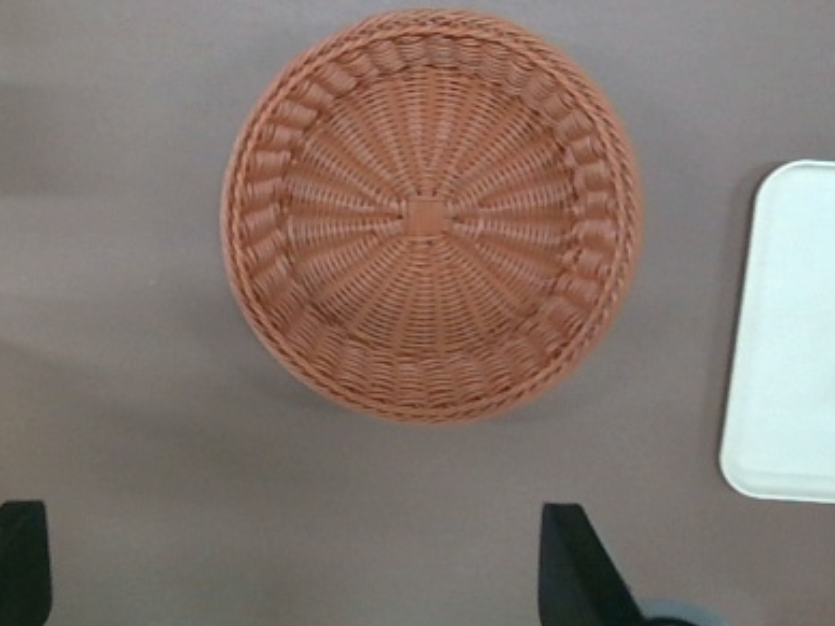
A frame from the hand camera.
[request] which direction does the tray at (827, 420) need to be dragged to reach the basket at (431, 188), right or left?
[reply] Left
[request] In the wrist camera image, which vertical direction is the basket at (431, 188) from the tray at (827, 420)? Reply with down or up.
[reply] Up
[request] Is the basket at (431, 188) wider than 8 inches in width? (Y/N)
[reply] Y
